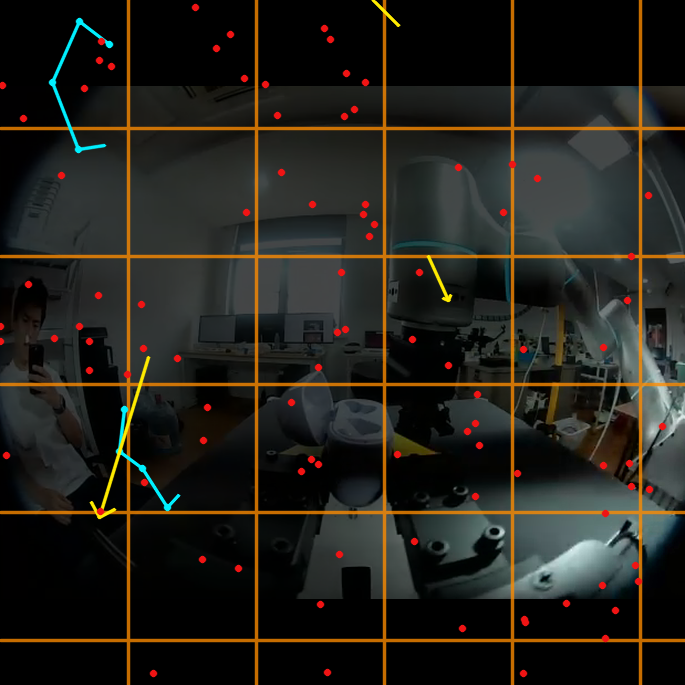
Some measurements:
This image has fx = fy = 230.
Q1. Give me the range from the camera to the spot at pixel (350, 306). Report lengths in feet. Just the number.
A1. 9

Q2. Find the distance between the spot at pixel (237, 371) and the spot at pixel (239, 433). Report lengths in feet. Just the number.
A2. 9

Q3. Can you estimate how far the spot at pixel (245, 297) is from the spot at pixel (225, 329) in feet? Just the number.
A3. 2

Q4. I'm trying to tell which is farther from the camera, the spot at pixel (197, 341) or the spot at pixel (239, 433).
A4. spot at pixel (197, 341)

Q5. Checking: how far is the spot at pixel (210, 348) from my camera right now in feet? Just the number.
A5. 8

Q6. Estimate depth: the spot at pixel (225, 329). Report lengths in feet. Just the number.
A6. 8

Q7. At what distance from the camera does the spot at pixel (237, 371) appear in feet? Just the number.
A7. 10

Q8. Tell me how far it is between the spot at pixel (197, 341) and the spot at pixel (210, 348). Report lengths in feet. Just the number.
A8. 1

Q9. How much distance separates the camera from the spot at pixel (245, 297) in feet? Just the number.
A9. 10

